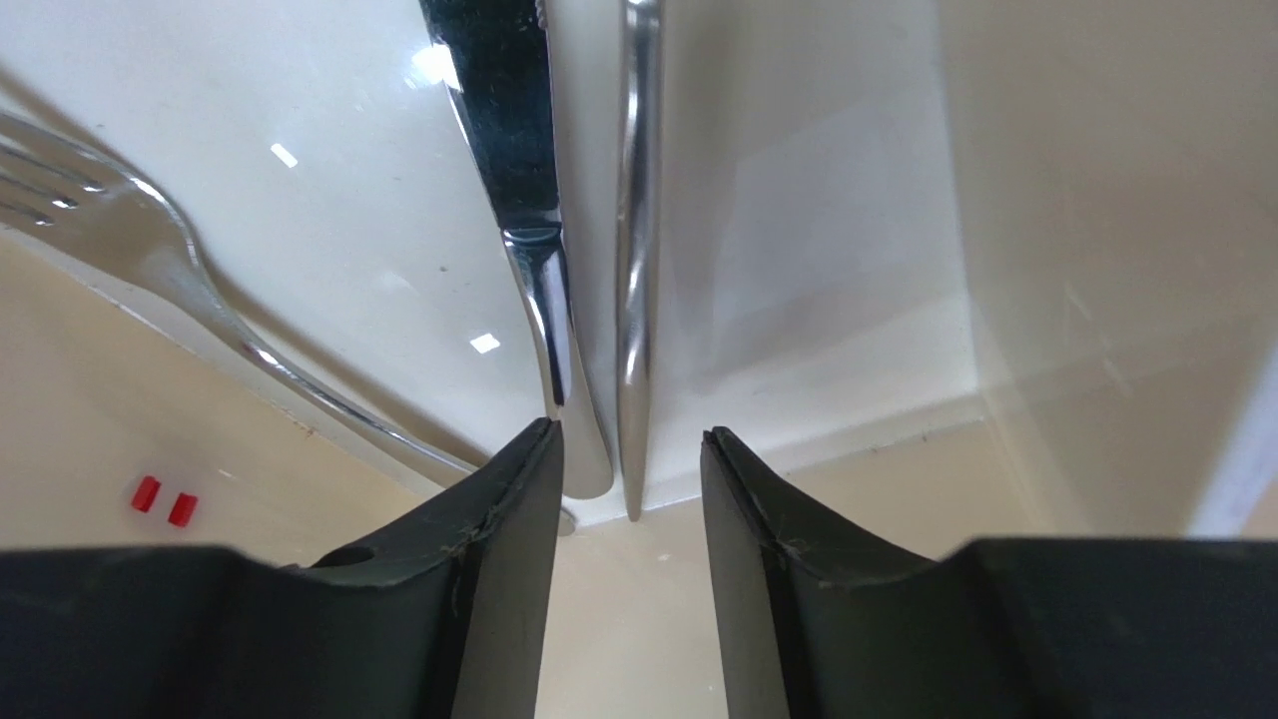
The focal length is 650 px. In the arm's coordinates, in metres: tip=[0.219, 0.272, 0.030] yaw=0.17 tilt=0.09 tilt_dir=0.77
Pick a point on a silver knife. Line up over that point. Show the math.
Silver knife: pixel (510, 136)
Going straight down, the gripper lands at: (625, 398)
Offset right in the picture ≈ -0.016 m
Offset up in the picture ≈ 0.071 m
Picture right, in the arm's axes = (cos(yaw), sin(yaw)) = (cos(0.17), sin(0.17)) = (0.986, 0.169)
Picture up, in the arm's axes = (-sin(yaw), cos(yaw)) = (-0.169, 0.986)
Move = offset right × picture right + offset up × picture up = -0.016 × (0.986, 0.169) + 0.071 × (-0.169, 0.986) = (-0.028, 0.067) m
New position = tip + move = (0.219, 0.272) + (-0.028, 0.067) = (0.191, 0.339) m
Length of the move = √((-0.028)² + 0.067²) = 0.073 m
Lined up already (within 0.02 m)? 0.073 ≥ 0.02, so no
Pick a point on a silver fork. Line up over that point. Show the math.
Silver fork: pixel (151, 241)
Going straight down, the gripper lands at: (625, 398)
Offset right in the picture ≈ -0.084 m
Offset up in the picture ≈ 0.053 m
Picture right, in the arm's axes = (cos(yaw), sin(yaw)) = (cos(0.17), sin(0.17)) = (0.986, 0.169)
Picture up, in the arm's axes = (-sin(yaw), cos(yaw)) = (-0.169, 0.986)
Move = offset right × picture right + offset up × picture up = -0.084 × (0.986, 0.169) + 0.053 × (-0.169, 0.986) = (-0.092, 0.038) m
New position = tip + move = (0.219, 0.272) + (-0.092, 0.038) = (0.127, 0.310) m
Length of the move = √((-0.092)² + 0.038²) = 0.100 m
Lined up already (within 0.02 m)? 0.100 ≥ 0.02, so no
